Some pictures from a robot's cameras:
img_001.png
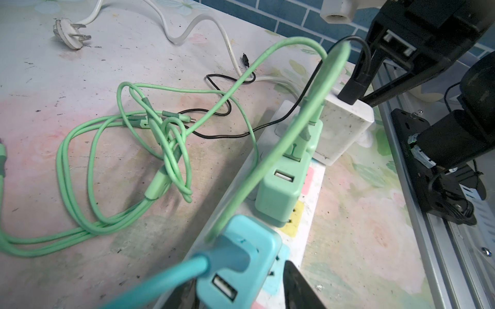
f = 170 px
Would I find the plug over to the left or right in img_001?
left
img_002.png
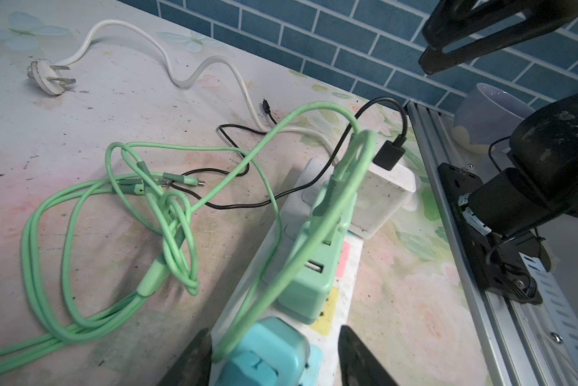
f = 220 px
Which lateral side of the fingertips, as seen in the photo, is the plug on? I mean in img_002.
left
